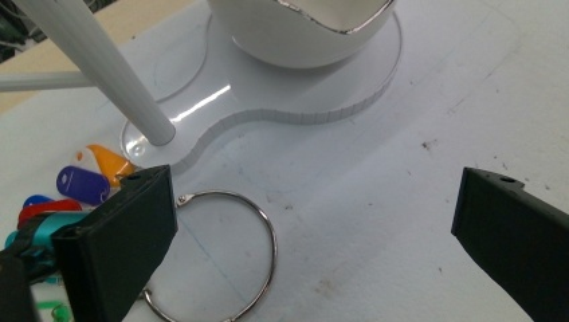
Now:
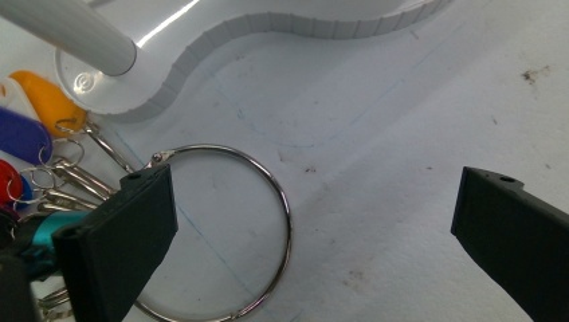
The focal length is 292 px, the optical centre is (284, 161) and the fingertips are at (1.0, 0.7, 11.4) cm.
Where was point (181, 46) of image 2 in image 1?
[205, 127]
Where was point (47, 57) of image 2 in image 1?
[114, 134]
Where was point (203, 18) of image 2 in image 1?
[220, 111]
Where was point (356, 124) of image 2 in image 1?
[318, 176]
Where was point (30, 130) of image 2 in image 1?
[95, 180]
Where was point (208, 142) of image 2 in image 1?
[218, 189]
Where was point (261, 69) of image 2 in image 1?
[255, 143]
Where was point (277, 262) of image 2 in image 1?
[265, 275]
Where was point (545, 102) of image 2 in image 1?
[438, 161]
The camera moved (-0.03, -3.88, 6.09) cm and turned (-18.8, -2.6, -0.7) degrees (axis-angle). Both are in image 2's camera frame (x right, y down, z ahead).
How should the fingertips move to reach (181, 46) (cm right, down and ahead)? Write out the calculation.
In image 1: (205, 127)
Lens distortion: small
With the camera's turn undone = (205, 127) rotated by (18.8, 2.6, 0.7) degrees = (213, 22)
Parallax in x = 213 − 181 = 32 px
Pixels from centre = 213 − 284 = -71 px
Depth = (focal length × move right − pixels from centre × move ahead) / parallax = (292 × (-0.03) − (-71) × 6.09) / 32 = (-8.76 − (-432.39)) / 32 = 423.63 / 32 = 13.2 cm
Right of the camera = (x − centre x) × depth / focal length = (181 − 284) × 13.2 / 292 = -4.7 cm
Down from the camera = (y − centre y) × depth / focal length = (46 − 161) × 13.2 / 292 = -5.2 cm
From the fingertips = (right, down, depth) − fingertips = (-4.7, -5.2, 13.2) − (1.0, 0.7, 11.4) = (-5.7, -5.9, 1.8) cm
Between the fingers? no
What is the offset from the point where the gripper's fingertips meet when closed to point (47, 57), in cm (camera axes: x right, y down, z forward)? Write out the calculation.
In image 1: (114, 134)
Lens distortion: small
With the camera's turn undone = (114, 134) rotated by (18.8, 2.6, 0.7) degrees = (118, 30)
Parallax in x = 118 − 47 = 71 px
Pixels from centre = 118 − 284 = -166 px
Depth = (focal length × move right − pixels from centre × move ahead) / parallax = (292 × (-0.03) − (-166) × 6.09) / 71 = (-8.76 − (-1010.94)) / 71 = 1002.18 / 71 = 14.1 cm
Right of the camera ≈ -11.6 cm
Down from the camera ≈ -5.1 cm
From the fingertips = (right, down, depth) − fingertips = (-11.6, -5.1, 14.1) − (1.0, 0.7, 11.4) = (-12.6, -5.8, 2.7) cm
Between the fingers? no
